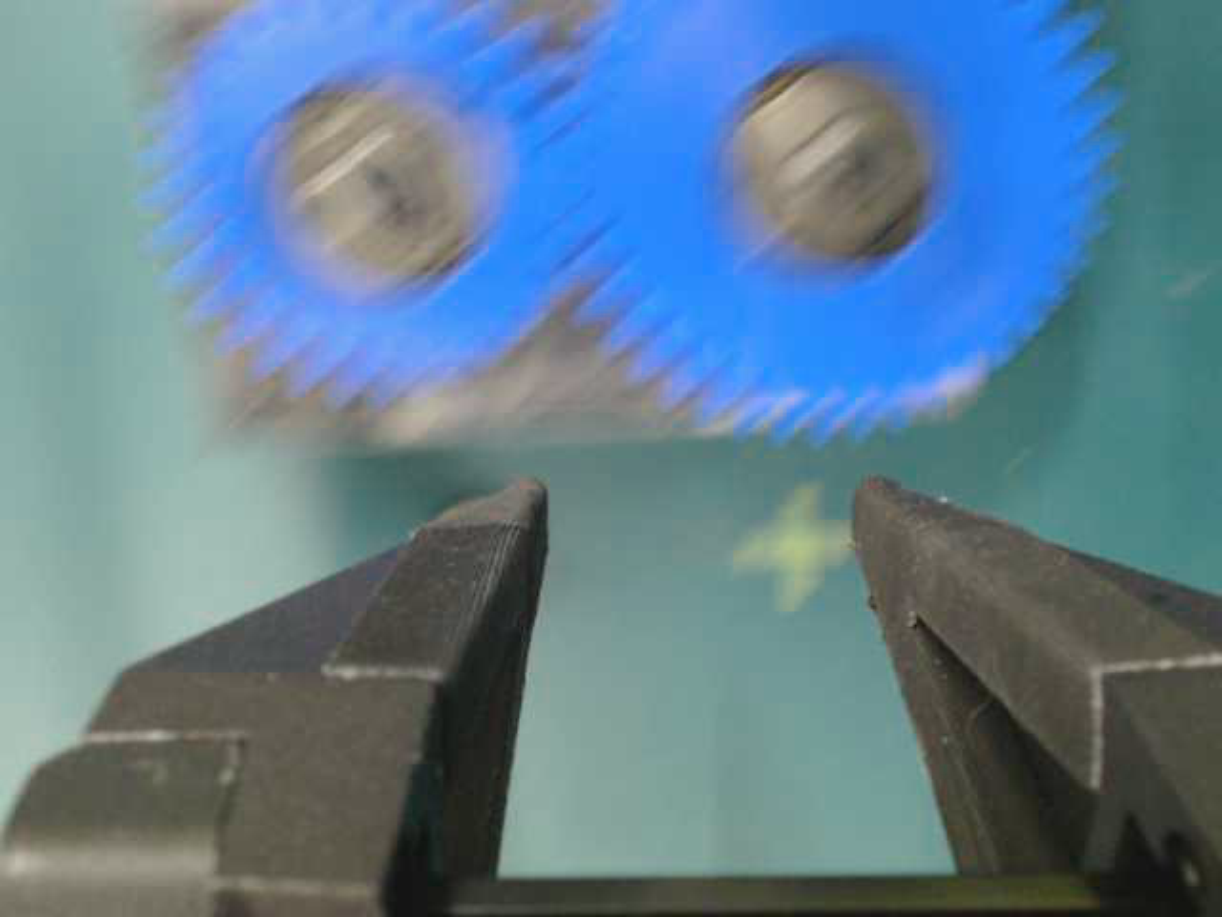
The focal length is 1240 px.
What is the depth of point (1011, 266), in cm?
20.0
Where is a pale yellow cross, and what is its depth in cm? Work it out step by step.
Pixel: (793, 545)
Edges: (770, 520), (824, 574)
Apparent span = sqrt((824 - 770)^2 + (574 - 520)^2) = 76 px
Actual span: about 1.9 cm
Depth = focal length * actual span / apparent span = 1240 * 1.9 / 76 = 31.0 cm
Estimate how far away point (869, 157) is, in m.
0.192
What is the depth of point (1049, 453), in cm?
28.2
